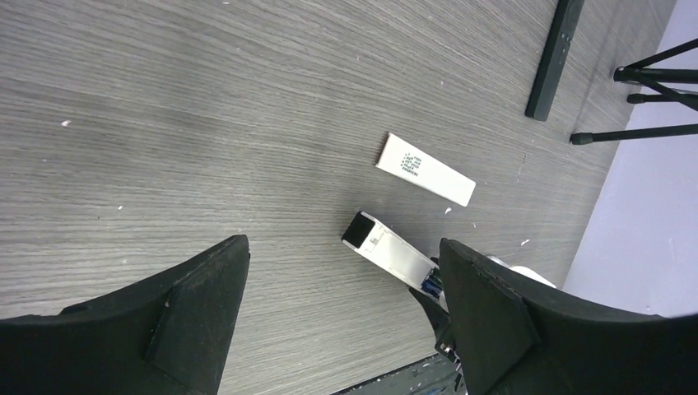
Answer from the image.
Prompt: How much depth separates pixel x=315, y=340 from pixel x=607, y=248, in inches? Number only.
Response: 15.9

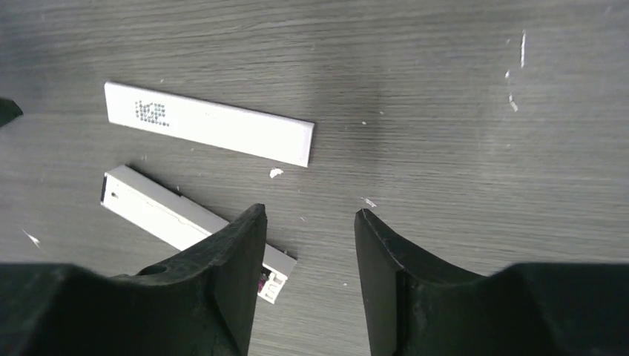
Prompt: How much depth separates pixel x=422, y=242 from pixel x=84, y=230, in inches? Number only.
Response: 3.3

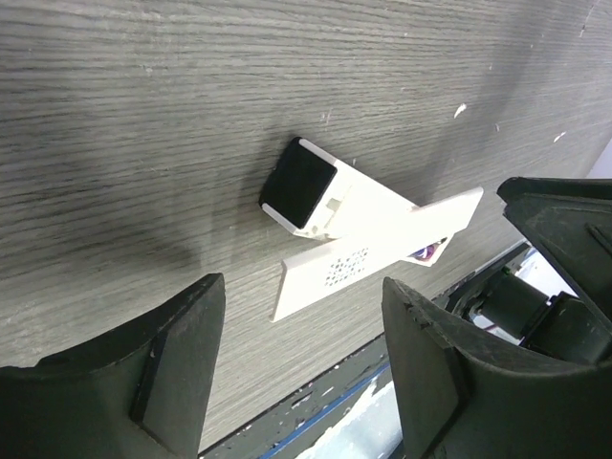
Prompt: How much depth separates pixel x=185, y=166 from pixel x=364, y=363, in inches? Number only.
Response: 9.0

